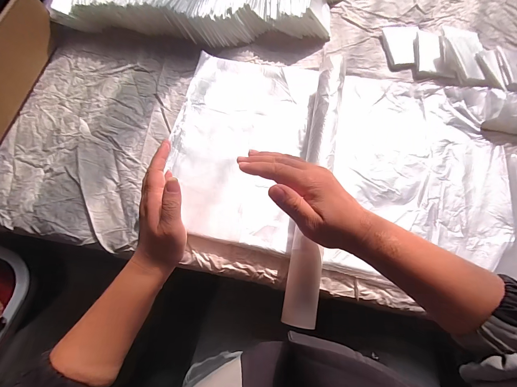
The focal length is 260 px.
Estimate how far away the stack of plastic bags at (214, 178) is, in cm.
40.8
